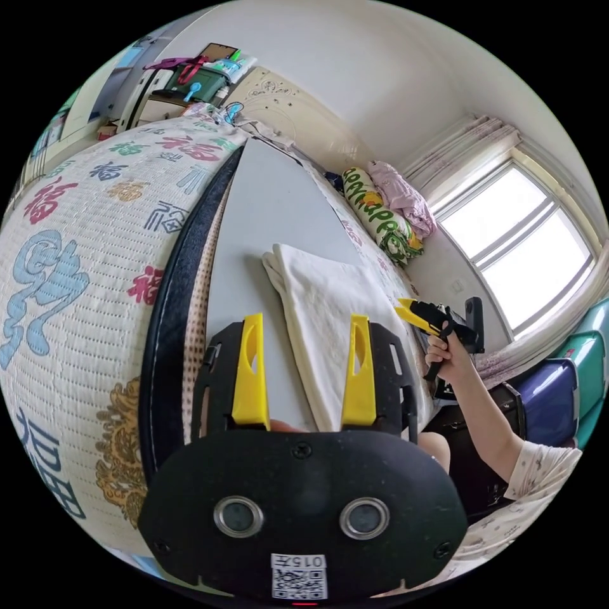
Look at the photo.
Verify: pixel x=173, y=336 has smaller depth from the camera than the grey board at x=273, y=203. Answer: Yes
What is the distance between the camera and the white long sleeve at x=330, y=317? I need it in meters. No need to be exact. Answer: 0.35 m
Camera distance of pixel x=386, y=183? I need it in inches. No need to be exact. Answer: 66 in
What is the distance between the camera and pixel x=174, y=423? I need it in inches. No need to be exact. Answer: 6 in
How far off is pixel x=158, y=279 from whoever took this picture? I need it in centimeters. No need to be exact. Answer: 22 cm
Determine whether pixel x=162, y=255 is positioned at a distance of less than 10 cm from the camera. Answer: No
